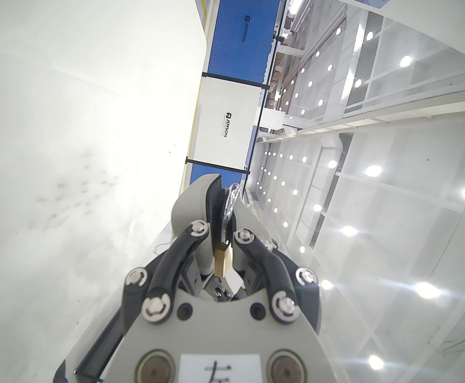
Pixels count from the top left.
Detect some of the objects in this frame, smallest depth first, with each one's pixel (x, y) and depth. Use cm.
1. white banner barrier: [227, 109], 269.3 cm
2. ceiling light: [375, 362], 296.8 cm
3. ceiling light: [372, 171], 382.7 cm
4. ceiling light: [348, 231], 414.0 cm

